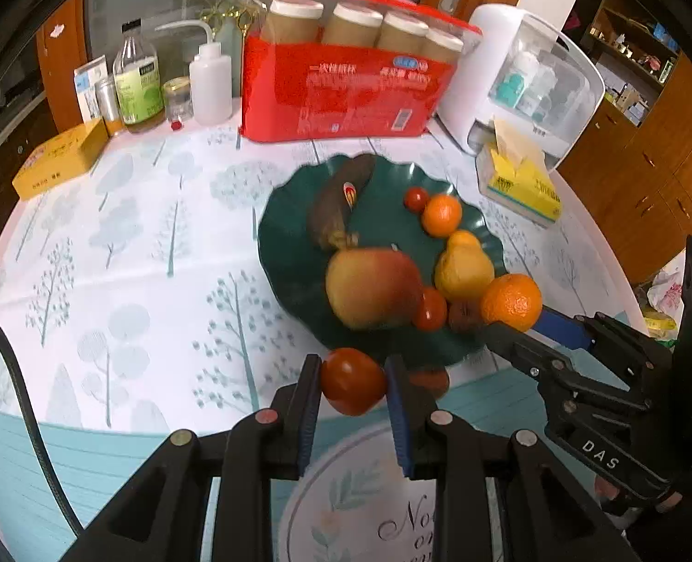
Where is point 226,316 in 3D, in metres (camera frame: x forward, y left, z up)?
(0.207, 0.093, -0.027)

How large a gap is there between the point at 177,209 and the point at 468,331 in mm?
299

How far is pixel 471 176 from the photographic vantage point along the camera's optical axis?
381 millimetres

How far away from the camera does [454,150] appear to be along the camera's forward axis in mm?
414

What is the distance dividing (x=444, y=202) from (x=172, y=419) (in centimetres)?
29.6

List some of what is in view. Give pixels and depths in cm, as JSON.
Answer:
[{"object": "dark green plate", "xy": [286, 257], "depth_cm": 22.4}, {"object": "white appliance", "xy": [521, 81], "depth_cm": 34.1}, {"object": "tangerine", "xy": [442, 215], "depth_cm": 25.5}, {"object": "yellow citrus fruit", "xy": [464, 271], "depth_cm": 21.5}, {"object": "red apple", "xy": [374, 288], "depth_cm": 17.3}, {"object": "red tomato", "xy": [353, 380], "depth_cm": 10.3}]

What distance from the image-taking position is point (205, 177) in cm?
28.0

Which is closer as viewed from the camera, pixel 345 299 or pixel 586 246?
pixel 345 299

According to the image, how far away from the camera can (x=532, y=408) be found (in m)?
0.209

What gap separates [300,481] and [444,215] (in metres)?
0.254

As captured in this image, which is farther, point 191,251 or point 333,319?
point 191,251

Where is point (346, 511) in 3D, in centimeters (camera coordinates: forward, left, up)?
(14.8, 0.0, -15.8)

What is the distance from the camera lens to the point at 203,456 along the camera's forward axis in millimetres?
59

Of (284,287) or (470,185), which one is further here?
(470,185)

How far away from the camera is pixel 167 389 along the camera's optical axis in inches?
6.59

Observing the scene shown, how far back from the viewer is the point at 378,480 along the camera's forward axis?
16.3 centimetres

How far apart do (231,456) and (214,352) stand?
0.153 meters

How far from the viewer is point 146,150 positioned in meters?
0.296
